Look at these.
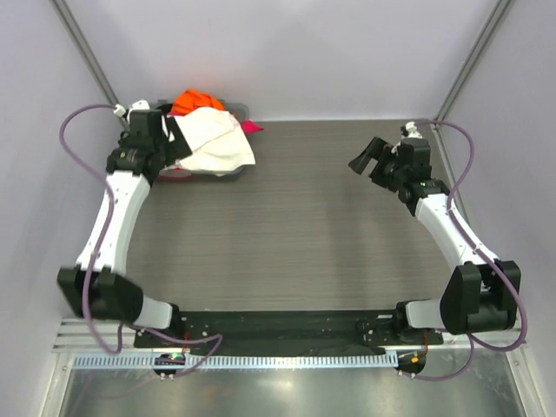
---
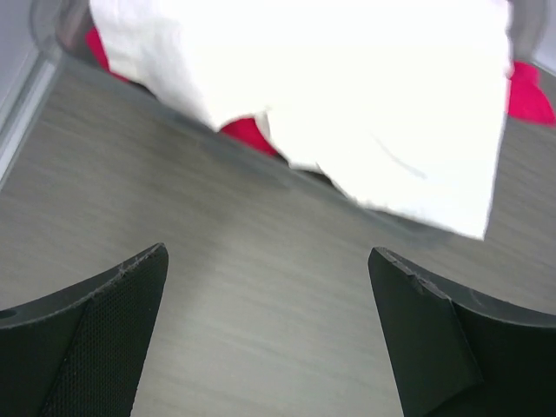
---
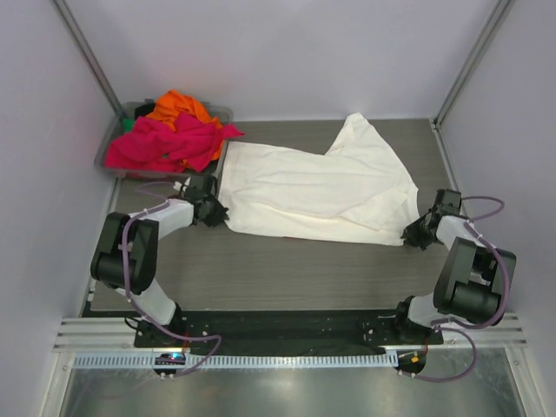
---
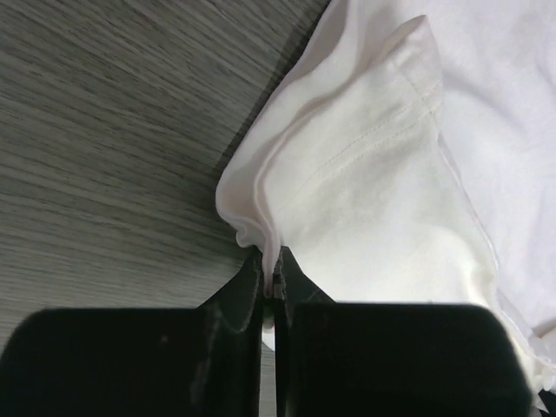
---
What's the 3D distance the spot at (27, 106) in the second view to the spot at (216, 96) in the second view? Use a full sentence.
A string stretched from the spot at (27, 106) in the second view to the spot at (216, 96) in the second view would measure 9.1 in.

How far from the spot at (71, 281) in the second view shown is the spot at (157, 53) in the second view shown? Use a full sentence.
Taking depth into account, the spot at (157, 53) in the second view shown and the spot at (71, 281) in the second view shown are 9.9 in apart.

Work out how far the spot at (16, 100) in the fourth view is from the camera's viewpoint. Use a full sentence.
In camera coordinates, the spot at (16, 100) in the fourth view has a depth of 3.6 in.

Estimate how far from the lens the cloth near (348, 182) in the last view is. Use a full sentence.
Looking through the camera, the cloth near (348, 182) in the last view is about 6.0 in away.

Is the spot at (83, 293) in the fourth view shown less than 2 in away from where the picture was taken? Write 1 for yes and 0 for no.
0

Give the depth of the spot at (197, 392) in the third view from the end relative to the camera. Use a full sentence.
From the lens, the spot at (197, 392) in the third view from the end is about 15.0 in away.

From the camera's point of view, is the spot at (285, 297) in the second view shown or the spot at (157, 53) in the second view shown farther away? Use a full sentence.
Measured from the camera, the farther of the spot at (157, 53) in the second view shown and the spot at (285, 297) in the second view shown is the spot at (285, 297) in the second view shown.

